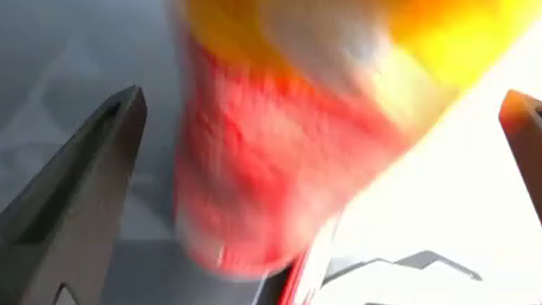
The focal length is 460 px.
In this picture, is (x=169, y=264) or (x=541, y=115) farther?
(x=169, y=264)

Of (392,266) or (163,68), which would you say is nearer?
(163,68)

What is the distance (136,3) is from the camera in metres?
0.245

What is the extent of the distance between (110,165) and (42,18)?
0.168 metres

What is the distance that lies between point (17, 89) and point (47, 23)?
0.128 ft

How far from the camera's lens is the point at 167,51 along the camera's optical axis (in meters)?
0.236

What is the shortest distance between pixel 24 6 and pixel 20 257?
20.1 cm

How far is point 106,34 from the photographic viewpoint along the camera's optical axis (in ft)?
0.772

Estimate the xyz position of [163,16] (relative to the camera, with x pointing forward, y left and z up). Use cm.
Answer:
(24.4, 5.7, 7.3)

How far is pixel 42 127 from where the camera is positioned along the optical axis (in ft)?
0.695

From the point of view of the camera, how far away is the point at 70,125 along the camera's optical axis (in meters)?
0.214

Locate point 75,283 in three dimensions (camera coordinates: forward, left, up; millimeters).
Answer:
(85, 35, -23)

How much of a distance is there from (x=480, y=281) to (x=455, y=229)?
116 millimetres

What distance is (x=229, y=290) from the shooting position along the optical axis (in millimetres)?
197

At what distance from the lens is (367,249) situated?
3.132 feet

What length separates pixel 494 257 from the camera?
988mm

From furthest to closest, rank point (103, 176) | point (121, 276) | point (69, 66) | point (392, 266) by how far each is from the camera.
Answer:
point (392, 266), point (69, 66), point (121, 276), point (103, 176)

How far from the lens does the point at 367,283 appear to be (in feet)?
3.055

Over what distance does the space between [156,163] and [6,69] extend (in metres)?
0.084

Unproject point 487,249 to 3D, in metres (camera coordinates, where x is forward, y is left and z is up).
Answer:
(0.994, -0.475, -0.211)

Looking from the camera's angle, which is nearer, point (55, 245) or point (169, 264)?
point (55, 245)

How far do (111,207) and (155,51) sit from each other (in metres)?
0.148

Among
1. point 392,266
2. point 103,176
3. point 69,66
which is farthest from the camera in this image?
point 392,266
